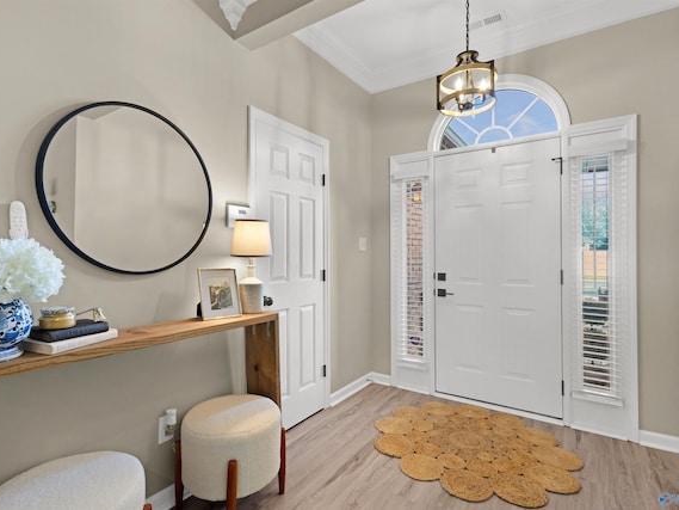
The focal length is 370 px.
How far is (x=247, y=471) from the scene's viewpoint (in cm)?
166

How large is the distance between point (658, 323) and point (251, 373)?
263cm

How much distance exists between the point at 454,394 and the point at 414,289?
95 cm

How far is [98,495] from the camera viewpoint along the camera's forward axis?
1.17 metres

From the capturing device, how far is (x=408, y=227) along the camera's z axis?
11.4 ft

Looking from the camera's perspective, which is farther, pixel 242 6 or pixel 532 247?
pixel 532 247

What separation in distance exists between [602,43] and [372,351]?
120 inches

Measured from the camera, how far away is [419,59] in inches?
129

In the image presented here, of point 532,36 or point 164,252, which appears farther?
point 532,36

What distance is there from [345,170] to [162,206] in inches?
72.1

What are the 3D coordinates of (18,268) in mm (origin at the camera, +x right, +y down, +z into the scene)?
(-946, 38, 1058)

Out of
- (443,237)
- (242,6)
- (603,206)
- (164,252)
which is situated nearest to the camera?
(164,252)

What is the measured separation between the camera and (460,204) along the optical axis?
10.5 feet

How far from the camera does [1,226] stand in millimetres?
1302

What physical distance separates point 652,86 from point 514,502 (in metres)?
2.70

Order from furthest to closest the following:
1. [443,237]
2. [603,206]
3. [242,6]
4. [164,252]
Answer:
[443,237], [603,206], [242,6], [164,252]

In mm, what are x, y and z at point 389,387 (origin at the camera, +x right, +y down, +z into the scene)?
(466, 1241, 3499)

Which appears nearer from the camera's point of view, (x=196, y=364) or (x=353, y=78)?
(x=196, y=364)

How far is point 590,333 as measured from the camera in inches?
107

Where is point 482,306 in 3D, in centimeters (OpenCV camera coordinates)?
(118, 42, 310)

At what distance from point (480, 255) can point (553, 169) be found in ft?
2.69

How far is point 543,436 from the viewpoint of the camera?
2.55m

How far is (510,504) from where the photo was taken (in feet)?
6.21
